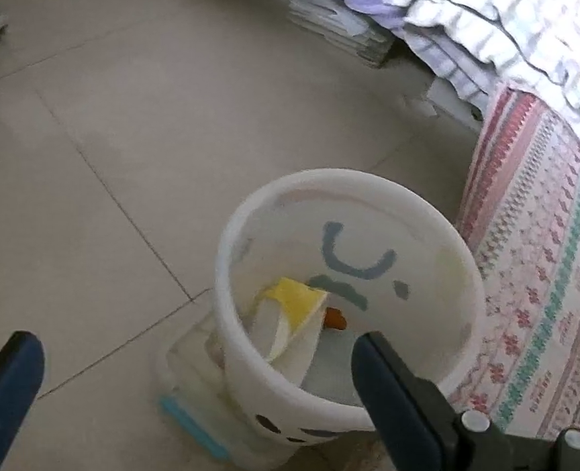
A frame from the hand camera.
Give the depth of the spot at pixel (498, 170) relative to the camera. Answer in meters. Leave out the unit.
0.365

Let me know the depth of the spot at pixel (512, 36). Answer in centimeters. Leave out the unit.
41.6

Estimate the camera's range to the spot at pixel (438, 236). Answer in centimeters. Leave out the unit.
29.8

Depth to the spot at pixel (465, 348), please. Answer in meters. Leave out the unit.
0.237

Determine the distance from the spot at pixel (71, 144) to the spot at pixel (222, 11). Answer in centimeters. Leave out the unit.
52.6

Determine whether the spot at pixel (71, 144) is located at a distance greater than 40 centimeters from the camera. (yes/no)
Yes.

